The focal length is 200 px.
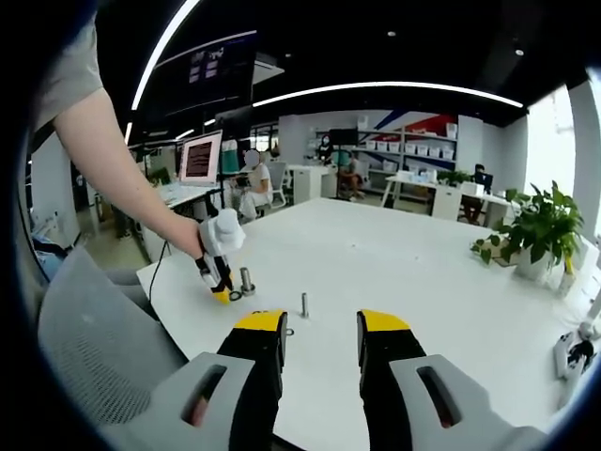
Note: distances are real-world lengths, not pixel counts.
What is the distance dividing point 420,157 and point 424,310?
5248 millimetres

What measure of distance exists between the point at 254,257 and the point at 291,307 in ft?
0.811

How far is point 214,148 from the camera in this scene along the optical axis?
73.1 cm

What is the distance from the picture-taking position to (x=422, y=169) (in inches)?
179.62

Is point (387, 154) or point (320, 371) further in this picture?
point (387, 154)

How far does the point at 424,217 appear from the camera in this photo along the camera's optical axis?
1024 mm

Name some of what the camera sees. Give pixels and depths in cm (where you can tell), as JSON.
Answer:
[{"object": "potted green plant", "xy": [534, 230]}, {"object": "thin bolt", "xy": [304, 304], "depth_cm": 35.7}, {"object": "thick stud", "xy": [246, 279], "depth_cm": 41.2}]

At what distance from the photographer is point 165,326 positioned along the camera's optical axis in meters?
0.282

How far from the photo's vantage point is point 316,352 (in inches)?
11.20

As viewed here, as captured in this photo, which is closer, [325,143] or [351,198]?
[351,198]

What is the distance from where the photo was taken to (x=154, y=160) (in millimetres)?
3821

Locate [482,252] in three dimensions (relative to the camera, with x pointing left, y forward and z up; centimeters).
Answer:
(-59.4, 51.8, -10.0)

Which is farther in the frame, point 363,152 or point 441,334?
point 363,152

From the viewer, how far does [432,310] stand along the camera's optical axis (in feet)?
1.183

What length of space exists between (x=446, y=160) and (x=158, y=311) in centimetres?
565.3

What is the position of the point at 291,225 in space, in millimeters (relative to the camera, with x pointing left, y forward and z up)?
(105, 858, -7)

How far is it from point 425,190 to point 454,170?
102.5 cm

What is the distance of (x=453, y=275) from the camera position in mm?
479
